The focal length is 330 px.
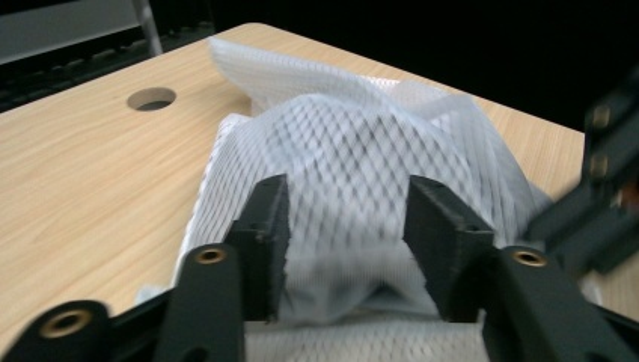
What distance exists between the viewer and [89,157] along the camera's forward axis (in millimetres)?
281

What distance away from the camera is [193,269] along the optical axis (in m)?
0.063

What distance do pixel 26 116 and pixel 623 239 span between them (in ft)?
1.461

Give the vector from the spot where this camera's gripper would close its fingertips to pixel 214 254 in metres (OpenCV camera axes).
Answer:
(-0.031, 0.008, -0.046)

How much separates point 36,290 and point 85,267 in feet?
0.086

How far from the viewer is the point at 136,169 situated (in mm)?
275

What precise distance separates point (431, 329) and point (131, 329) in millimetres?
137

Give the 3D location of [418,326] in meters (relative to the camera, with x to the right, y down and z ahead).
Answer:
(0.047, 0.070, 0.157)

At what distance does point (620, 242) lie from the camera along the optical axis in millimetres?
107

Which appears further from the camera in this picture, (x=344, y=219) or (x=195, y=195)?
(x=195, y=195)

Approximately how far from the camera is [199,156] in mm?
291

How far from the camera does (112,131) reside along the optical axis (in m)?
0.308

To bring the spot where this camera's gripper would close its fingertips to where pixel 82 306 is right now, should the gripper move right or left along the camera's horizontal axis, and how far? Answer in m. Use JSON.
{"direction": "left", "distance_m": 0.050}

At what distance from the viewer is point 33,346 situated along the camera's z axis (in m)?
0.047

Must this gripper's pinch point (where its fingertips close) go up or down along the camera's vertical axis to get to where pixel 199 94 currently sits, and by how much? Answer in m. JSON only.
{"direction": "up", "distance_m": 0.105}

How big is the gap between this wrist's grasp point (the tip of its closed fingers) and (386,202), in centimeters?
3.3

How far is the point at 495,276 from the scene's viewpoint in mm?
69

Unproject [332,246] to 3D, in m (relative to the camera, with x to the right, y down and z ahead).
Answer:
(0.006, 0.029, 0.145)

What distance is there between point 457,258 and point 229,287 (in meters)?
0.050

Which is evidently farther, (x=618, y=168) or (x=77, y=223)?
(x=77, y=223)

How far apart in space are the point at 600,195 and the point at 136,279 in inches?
9.49

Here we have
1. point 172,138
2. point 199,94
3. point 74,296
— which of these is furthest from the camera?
point 199,94

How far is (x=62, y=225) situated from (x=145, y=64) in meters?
0.251

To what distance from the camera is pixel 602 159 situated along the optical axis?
0.117 metres

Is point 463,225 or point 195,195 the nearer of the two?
point 463,225

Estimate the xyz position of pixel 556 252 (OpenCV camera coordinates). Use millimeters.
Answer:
(82, 25, 113)

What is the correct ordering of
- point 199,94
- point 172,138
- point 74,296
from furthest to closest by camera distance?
1. point 199,94
2. point 172,138
3. point 74,296
